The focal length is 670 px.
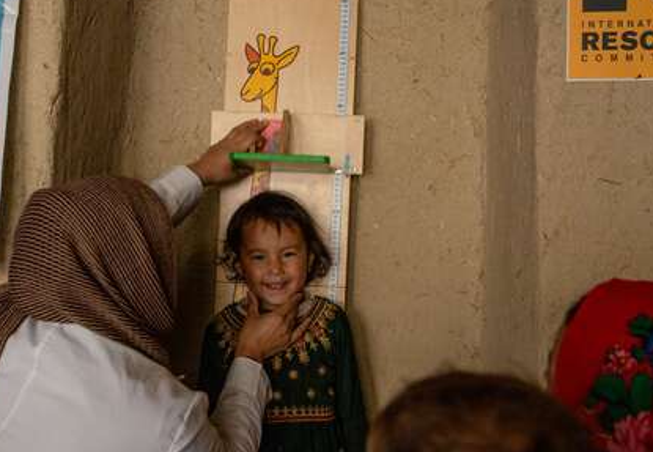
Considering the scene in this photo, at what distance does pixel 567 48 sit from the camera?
59.7 inches

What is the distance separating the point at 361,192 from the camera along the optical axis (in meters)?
2.01

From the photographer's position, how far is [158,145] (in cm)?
202

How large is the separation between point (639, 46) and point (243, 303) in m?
1.13

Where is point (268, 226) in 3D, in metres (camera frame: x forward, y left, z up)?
(1.77, 0.16, 0.00)

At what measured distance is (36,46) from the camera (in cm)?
164

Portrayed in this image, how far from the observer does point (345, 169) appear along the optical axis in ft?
6.28

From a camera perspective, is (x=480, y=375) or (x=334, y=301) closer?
(x=480, y=375)

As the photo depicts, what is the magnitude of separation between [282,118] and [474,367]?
882mm

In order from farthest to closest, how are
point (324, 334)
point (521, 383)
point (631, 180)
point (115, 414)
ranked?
point (324, 334), point (631, 180), point (115, 414), point (521, 383)

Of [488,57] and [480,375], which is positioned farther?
[488,57]

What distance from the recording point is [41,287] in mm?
1168

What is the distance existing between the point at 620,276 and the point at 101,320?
106 centimetres

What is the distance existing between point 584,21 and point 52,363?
1.29 meters

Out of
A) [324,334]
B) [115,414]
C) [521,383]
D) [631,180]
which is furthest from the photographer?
[324,334]

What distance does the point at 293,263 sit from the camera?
1776 mm

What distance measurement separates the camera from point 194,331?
198cm

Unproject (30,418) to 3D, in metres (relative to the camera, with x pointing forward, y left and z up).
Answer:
(1.11, 0.51, -0.33)

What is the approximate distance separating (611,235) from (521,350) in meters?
0.33

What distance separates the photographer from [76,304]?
1.17m

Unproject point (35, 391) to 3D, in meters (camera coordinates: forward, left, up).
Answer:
(1.12, 0.50, -0.29)

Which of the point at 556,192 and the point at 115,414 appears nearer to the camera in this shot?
the point at 115,414

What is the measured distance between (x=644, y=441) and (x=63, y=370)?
2.96 feet
